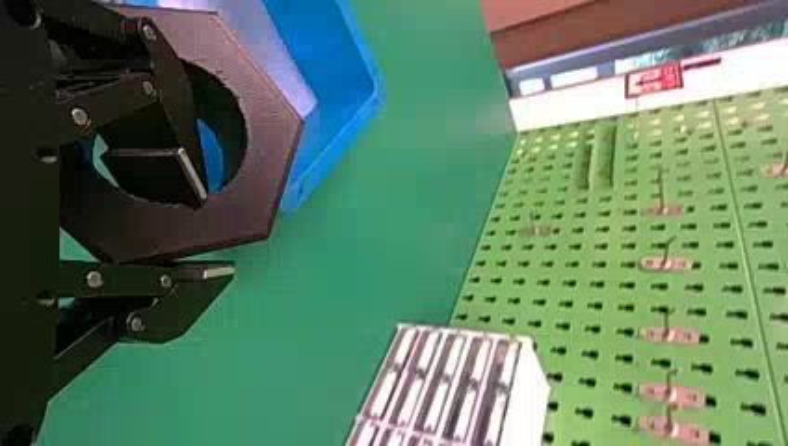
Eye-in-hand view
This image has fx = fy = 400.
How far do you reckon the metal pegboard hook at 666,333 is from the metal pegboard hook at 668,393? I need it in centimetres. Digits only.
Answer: 10.1
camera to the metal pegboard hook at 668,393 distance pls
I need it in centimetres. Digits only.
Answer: 57.8
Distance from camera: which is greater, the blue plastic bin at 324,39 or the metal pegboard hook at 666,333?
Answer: metal pegboard hook
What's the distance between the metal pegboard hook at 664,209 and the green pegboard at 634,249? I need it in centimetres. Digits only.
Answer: 12.6
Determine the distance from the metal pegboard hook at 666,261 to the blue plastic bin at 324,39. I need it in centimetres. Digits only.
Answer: 69.6
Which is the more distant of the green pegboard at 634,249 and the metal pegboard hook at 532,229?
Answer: metal pegboard hook
